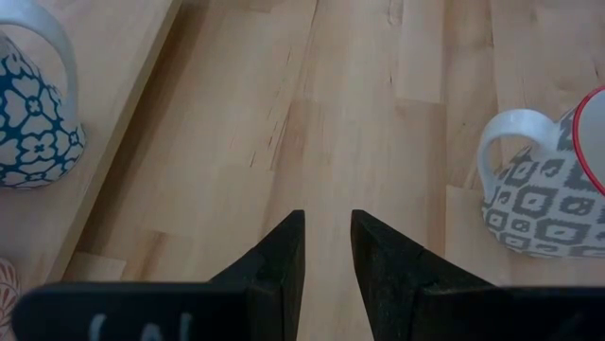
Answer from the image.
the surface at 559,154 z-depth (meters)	0.150
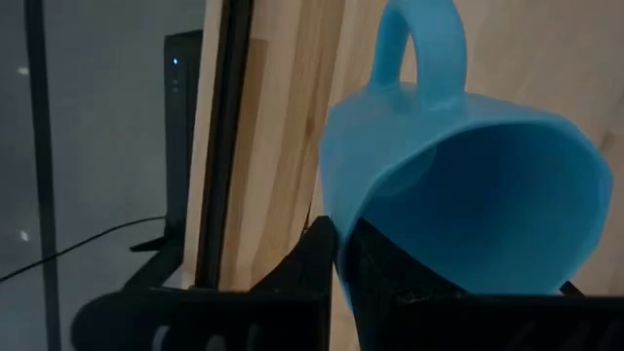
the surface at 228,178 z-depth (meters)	0.274
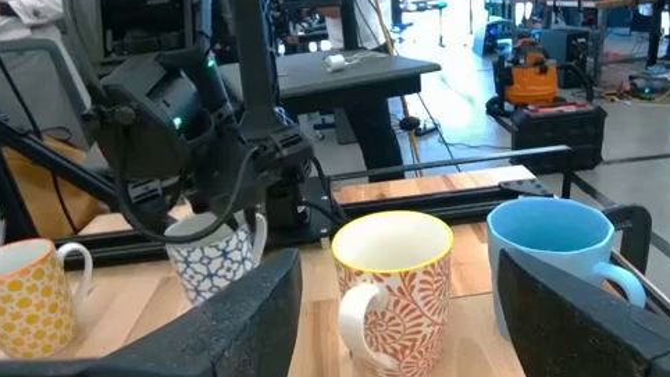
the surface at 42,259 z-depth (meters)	0.461
